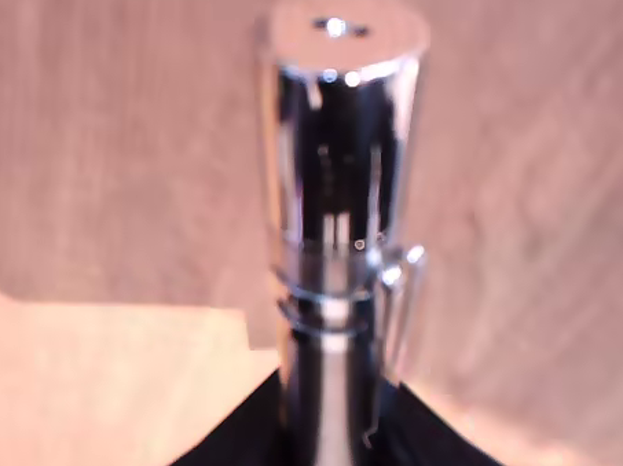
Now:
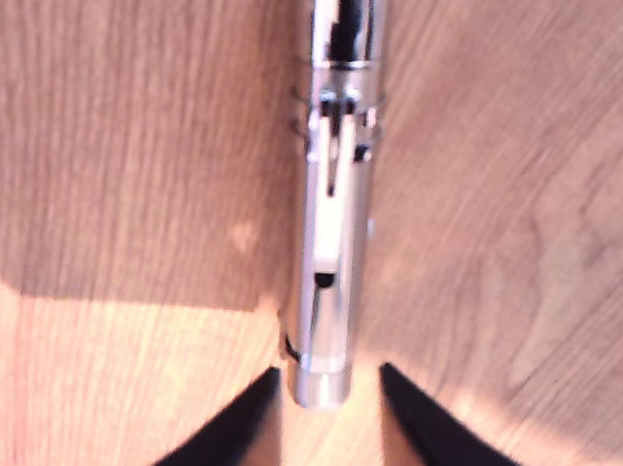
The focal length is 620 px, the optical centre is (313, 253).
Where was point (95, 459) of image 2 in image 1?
[44, 463]
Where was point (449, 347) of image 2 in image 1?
hidden
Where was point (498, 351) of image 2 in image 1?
[444, 343]
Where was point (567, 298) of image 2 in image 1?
[509, 290]
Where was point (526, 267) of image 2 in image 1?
[468, 260]
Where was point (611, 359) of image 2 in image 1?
[553, 348]
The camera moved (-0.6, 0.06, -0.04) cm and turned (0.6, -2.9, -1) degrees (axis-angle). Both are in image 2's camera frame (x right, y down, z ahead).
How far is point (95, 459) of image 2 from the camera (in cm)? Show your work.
In image 1: (44, 463)
Lens distortion: small
With the camera's turn undone = (44, 463) rotated by (-0.6, 2.9, 1) degrees = (76, 462)
Shift in x = 76 − 95 = -19 px
Pixels from centre = 76 − 313 = -237 px
Depth = (focal length × move right − pixels from centre × move ahead) / shift = (620 × (-0.6) − (-237) × (-0.04)) / (-19) = (-372 − 9.48) / (-19) = -381.48 / (-19) = 20.1 cm
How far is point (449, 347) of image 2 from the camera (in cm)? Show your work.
In image 1: hidden, so can't triangulate
Depth ≈ 17.0 cm
